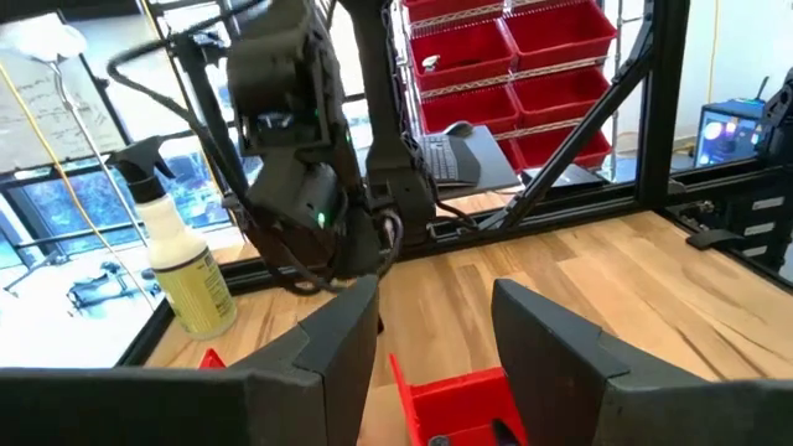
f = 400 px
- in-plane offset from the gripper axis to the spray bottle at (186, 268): 0.265 m left and 0.152 m down
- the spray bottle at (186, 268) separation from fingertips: 0.450 m
